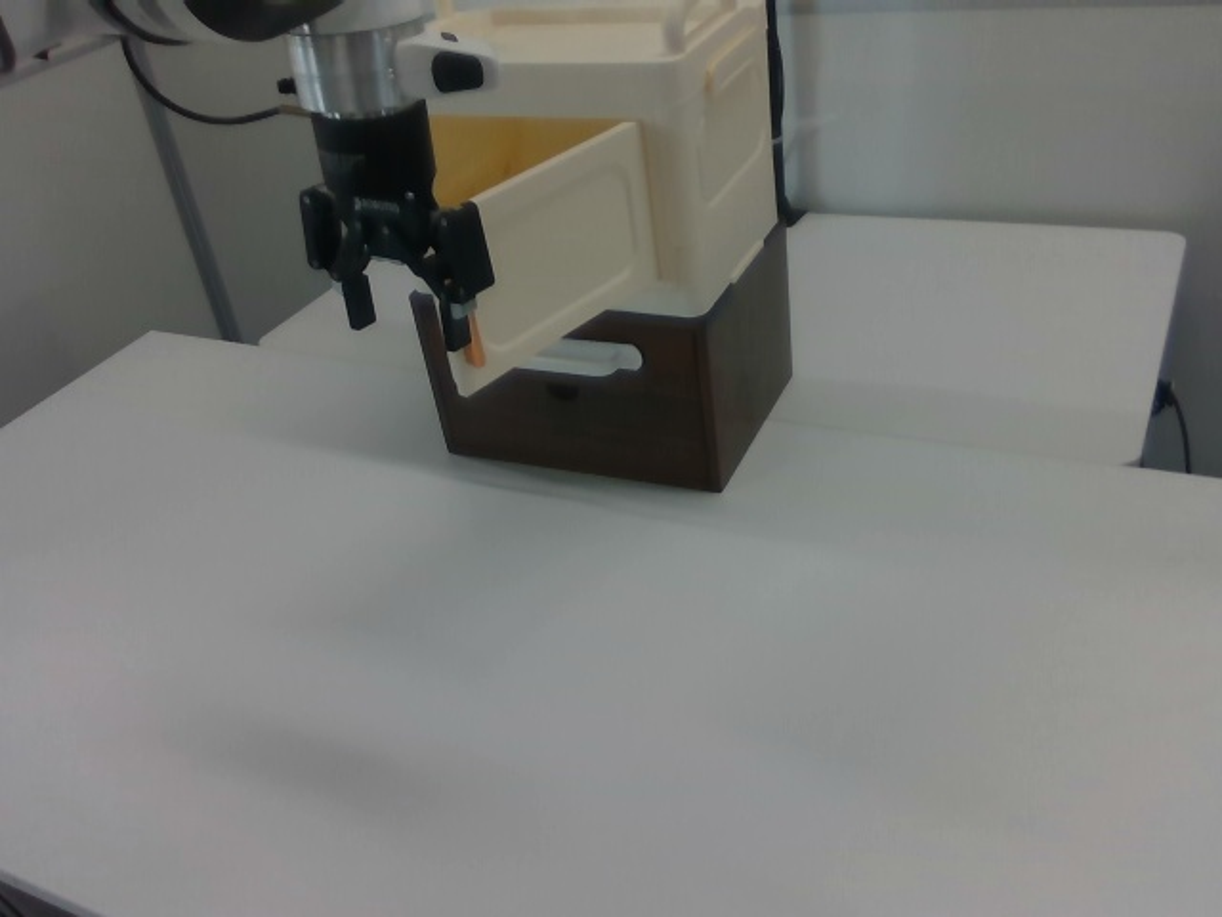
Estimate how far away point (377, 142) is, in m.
0.739
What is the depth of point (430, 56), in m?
0.723
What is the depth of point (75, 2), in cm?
67.2
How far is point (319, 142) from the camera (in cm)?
75.2
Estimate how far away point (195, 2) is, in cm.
61.6
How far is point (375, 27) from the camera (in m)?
0.705
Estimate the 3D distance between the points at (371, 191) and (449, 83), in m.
0.086
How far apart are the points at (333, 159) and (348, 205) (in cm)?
5.3
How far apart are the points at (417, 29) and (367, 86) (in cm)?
5.1
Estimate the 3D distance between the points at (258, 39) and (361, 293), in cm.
23.3
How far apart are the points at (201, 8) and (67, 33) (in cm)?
11.5
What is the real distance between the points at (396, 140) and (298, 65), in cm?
7.3
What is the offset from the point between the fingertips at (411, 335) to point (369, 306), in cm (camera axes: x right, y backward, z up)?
-3.5, -2.0, 2.3
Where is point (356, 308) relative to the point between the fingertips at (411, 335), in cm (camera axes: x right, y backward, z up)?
-4.2, -0.8, 2.1
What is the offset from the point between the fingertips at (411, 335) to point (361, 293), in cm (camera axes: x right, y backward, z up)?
-3.8, -1.0, 3.2
